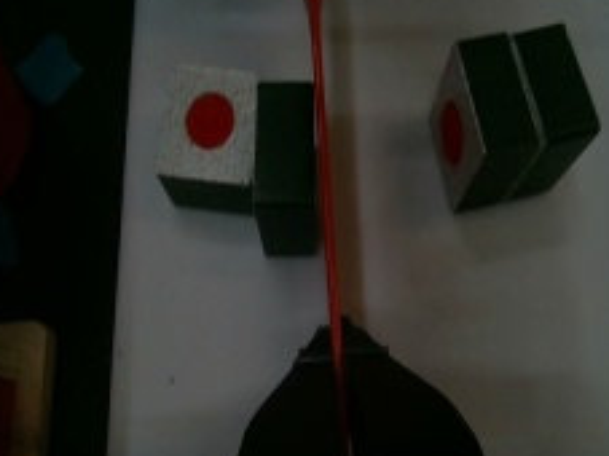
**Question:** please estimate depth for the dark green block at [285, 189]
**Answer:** 12.3 centimetres.

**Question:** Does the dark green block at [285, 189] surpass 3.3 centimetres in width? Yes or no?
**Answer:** No.

